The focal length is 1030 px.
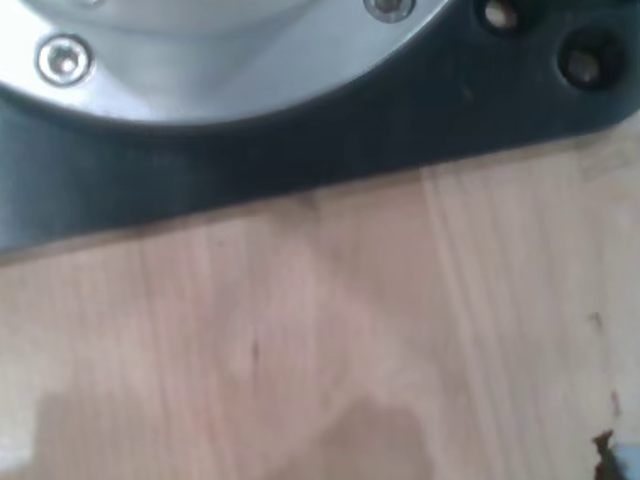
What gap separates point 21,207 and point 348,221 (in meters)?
0.056

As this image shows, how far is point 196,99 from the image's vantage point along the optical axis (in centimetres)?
16.6

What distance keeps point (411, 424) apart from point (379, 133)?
0.050 m

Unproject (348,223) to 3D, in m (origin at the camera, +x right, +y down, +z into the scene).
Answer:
(0.005, -0.003, 0.181)

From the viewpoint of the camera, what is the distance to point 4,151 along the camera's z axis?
0.576ft

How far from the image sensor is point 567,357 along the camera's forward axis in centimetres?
18.1

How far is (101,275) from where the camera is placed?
0.179m

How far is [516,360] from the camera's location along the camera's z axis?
0.591 feet

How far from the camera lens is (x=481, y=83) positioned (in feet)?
0.587

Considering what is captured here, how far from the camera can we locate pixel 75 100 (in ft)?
0.543

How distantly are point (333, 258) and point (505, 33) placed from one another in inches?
1.96

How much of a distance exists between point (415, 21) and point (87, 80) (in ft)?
0.178

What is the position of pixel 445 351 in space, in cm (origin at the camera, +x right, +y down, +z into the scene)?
(2.2, 1.9, 18.0)

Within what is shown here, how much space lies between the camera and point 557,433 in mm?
180

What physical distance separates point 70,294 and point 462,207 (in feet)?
0.228

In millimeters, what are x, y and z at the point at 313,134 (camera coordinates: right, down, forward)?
(-1, -18, 177)

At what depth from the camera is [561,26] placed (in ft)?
0.593
